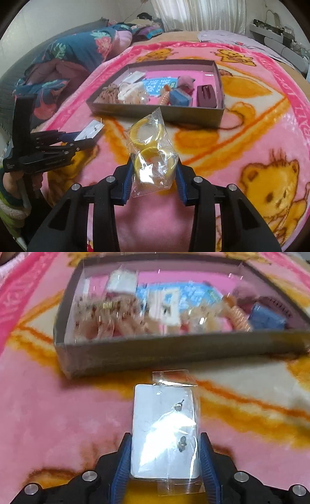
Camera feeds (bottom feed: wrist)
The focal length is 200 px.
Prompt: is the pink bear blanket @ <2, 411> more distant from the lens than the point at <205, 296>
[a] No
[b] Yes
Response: [a] No

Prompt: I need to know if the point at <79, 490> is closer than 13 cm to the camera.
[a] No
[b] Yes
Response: [b] Yes

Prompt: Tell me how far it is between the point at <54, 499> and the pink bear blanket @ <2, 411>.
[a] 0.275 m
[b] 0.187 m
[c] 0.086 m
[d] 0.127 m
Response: [d] 0.127 m

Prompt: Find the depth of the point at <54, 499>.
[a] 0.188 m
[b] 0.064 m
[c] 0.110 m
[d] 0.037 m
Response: [b] 0.064 m

